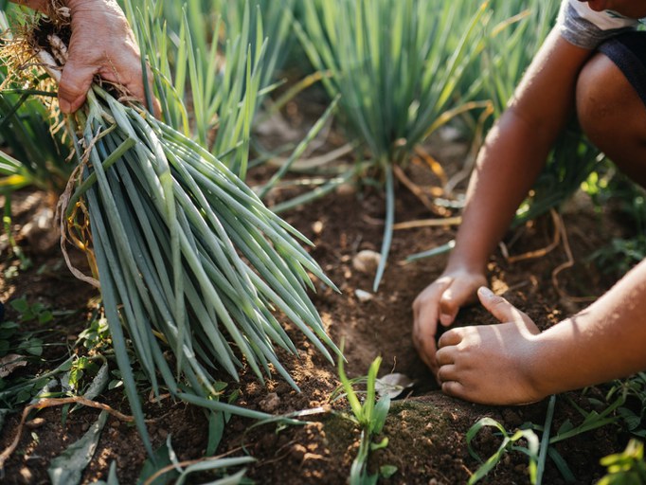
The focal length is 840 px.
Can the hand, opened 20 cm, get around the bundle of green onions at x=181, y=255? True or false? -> True
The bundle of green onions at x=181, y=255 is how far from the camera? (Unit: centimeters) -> 74
